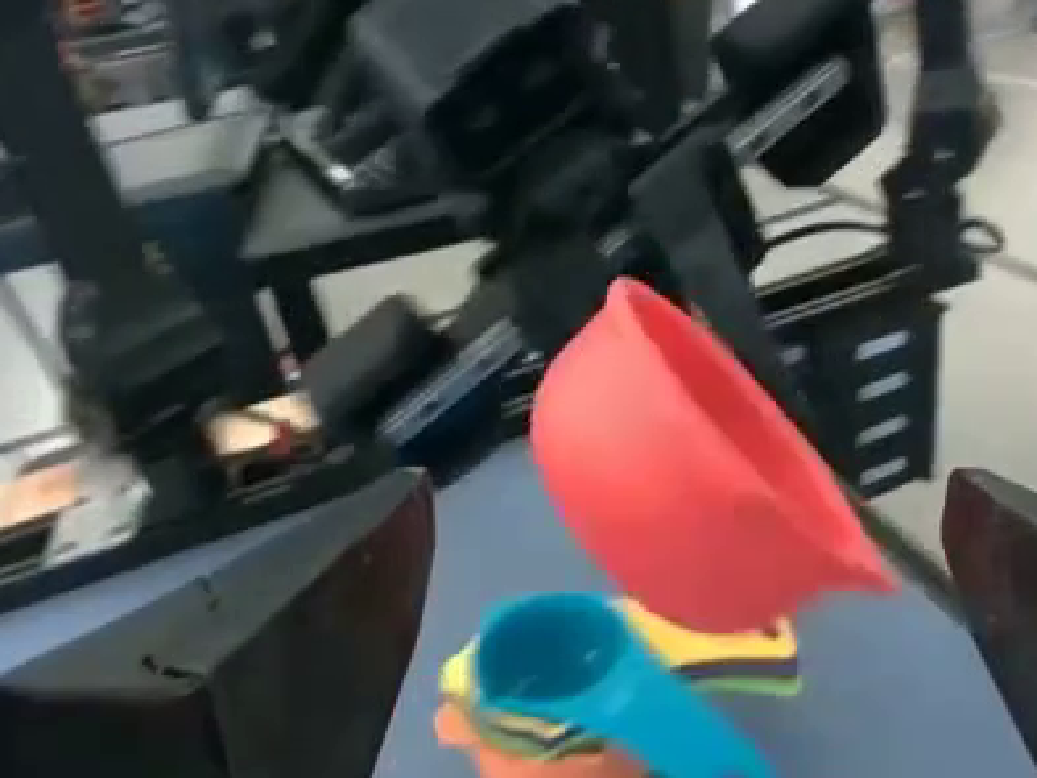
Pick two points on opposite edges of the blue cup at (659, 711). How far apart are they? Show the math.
Real span ~ 12.8 cm
Opposite edges: (483, 621), (770, 768)
Apparent span = sqrt((770 - 483)**2 + (768 - 621)**2) = 322 px
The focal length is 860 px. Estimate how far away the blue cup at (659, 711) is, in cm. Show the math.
Distance from the camera = focal length * real span / apparent span = 860 * 12.8 / 322 = 34.2 cm
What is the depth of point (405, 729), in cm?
40.2
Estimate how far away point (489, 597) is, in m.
0.473
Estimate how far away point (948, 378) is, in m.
2.074
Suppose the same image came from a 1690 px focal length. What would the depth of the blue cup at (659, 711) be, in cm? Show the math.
Distance from the camera = focal length * real span / apparent span = 1690 * 12.8 / 322 = 67.2 cm
